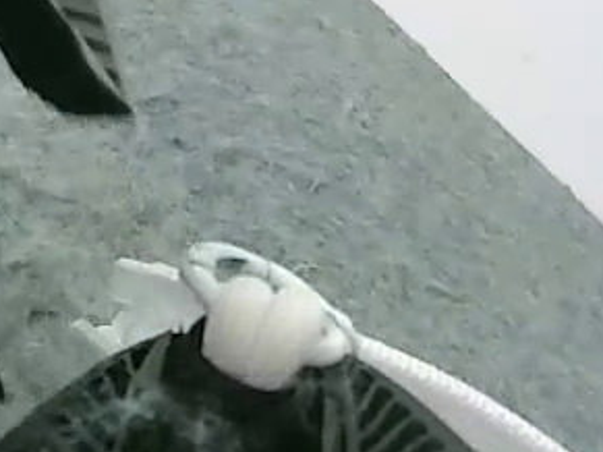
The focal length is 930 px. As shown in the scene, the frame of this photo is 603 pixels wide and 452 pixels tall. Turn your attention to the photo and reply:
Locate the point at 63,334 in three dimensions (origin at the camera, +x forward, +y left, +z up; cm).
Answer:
(33.1, 8.4, -3.8)

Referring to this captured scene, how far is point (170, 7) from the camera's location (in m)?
0.536

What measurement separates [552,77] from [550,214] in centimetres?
8.3

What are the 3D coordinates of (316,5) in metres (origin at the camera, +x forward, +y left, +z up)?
(0.611, -0.010, 0.146)

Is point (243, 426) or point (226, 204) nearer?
point (243, 426)

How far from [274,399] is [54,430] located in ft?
0.092

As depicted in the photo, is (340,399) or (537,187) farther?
(537,187)

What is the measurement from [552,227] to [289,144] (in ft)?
0.551

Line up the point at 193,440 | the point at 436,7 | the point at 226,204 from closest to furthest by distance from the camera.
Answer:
1. the point at 193,440
2. the point at 226,204
3. the point at 436,7

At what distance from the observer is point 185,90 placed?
49.7 centimetres

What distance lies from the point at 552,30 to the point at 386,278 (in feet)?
0.642

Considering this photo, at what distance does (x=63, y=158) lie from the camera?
0.384m

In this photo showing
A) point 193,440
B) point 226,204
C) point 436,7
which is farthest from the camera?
point 436,7

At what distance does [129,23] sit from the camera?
50.9 cm

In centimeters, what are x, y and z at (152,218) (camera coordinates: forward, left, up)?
(38.2, 6.1, 0.3)

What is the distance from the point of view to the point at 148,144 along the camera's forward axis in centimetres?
45.5

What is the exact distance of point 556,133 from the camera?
0.572m

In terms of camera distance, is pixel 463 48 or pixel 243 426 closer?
pixel 243 426

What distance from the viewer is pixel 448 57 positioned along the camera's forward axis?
61.2 cm

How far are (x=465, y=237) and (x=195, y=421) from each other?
41.7 cm

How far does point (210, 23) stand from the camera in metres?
0.543

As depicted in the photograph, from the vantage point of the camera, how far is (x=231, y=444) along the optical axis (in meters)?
0.116
